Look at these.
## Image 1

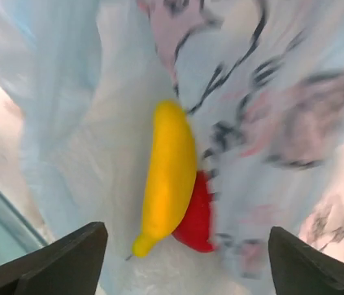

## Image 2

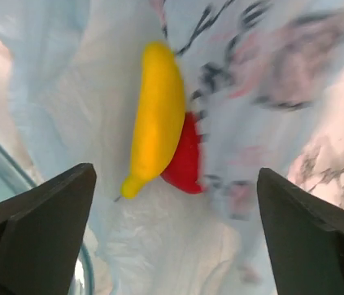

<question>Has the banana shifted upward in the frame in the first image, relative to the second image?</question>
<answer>No.</answer>
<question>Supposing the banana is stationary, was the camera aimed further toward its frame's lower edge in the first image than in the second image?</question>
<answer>No.</answer>
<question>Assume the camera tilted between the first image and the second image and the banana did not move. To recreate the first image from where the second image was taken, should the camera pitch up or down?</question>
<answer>Up.</answer>
